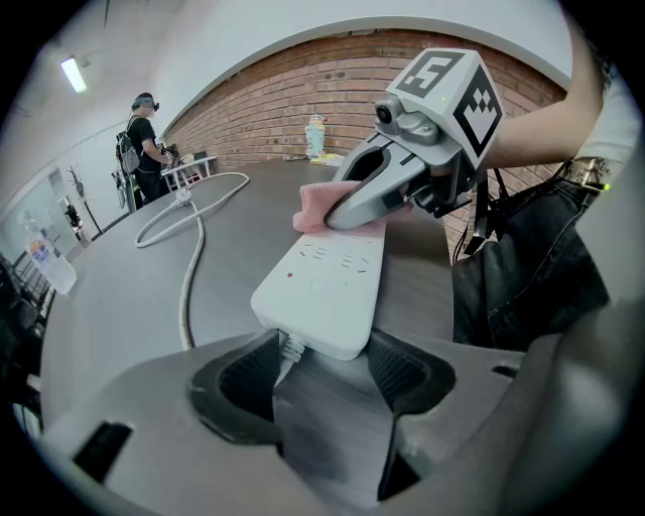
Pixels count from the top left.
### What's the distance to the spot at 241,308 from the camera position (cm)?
From the viewpoint of this photo, the spot at 241,308 is 12.3 centimeters away.

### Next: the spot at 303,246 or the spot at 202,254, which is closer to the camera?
Checking the spot at 303,246 against the spot at 202,254, the one with less depth is the spot at 303,246.

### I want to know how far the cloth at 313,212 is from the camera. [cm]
The cloth at 313,212 is at a depth of 13.8 centimeters.

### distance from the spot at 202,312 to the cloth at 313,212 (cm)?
Measured point to point, the spot at 202,312 and the cloth at 313,212 are 14.2 centimeters apart.

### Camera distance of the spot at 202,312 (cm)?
The spot at 202,312 lies at roughly 11.5 centimeters from the camera.

